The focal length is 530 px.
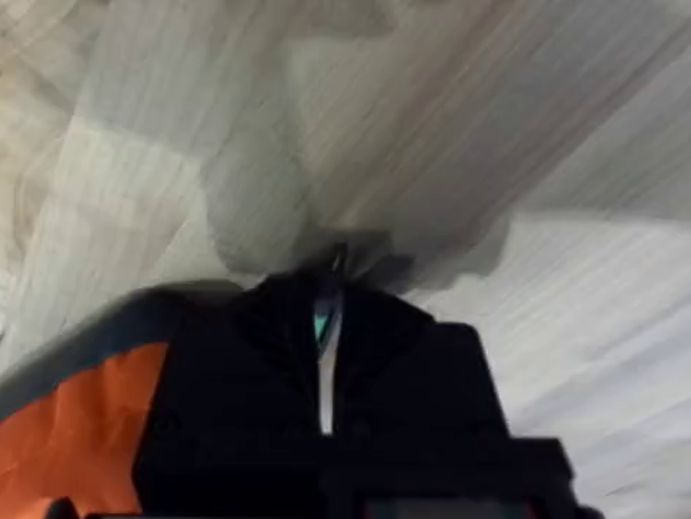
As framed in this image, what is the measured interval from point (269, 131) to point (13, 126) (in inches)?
3.16

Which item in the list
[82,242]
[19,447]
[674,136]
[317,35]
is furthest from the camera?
[19,447]

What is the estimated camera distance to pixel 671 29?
0.140m

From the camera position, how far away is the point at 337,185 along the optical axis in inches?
6.84

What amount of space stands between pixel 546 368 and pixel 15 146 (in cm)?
22.8

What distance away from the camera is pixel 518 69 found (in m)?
0.147

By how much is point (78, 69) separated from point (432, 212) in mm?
118

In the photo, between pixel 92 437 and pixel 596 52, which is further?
pixel 92 437

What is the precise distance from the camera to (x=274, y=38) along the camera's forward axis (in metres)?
0.141

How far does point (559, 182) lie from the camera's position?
173 millimetres

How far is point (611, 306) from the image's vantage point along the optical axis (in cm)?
21.3

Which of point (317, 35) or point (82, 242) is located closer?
point (317, 35)

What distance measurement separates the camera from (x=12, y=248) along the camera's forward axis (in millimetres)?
195

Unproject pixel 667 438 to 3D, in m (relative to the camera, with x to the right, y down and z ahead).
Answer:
(0.167, 0.093, 0.282)

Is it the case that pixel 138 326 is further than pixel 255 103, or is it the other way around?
pixel 138 326

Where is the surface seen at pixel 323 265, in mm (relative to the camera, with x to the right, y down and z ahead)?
(-9, 2, 202)

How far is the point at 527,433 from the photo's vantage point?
280 millimetres

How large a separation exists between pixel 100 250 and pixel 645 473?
12.35 inches

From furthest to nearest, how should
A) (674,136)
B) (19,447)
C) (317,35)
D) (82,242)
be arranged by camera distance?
(19,447)
(82,242)
(674,136)
(317,35)

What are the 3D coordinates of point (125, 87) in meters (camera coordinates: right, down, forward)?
(-0.064, -0.050, 0.151)

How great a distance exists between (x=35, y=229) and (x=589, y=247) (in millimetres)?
201

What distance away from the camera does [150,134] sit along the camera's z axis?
0.528ft

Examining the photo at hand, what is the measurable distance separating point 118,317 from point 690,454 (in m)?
0.300
